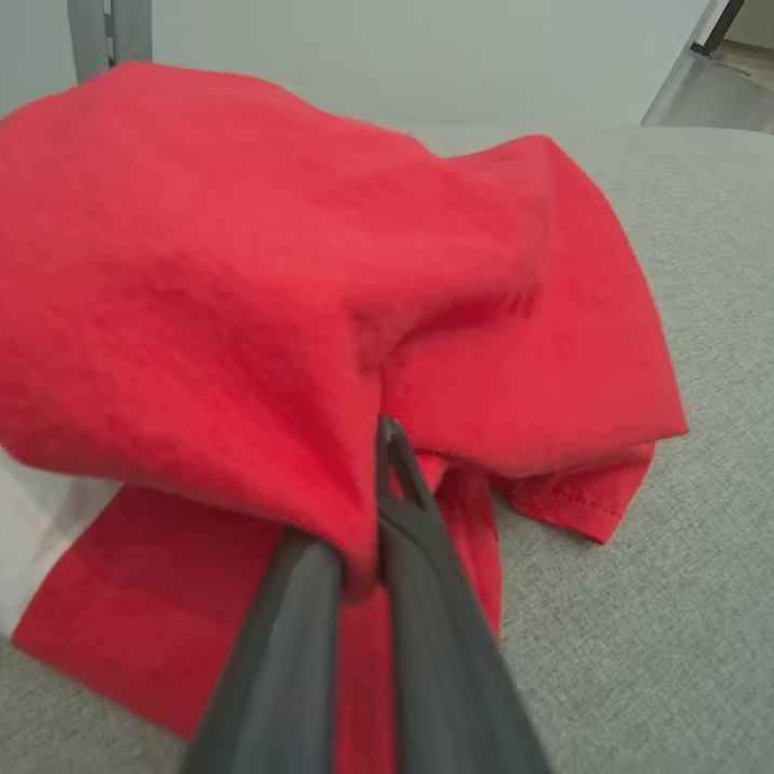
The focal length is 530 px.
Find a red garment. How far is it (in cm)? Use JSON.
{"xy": [203, 277], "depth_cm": 9.5}
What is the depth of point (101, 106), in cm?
13.8
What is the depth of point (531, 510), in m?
0.190
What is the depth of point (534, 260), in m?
0.137
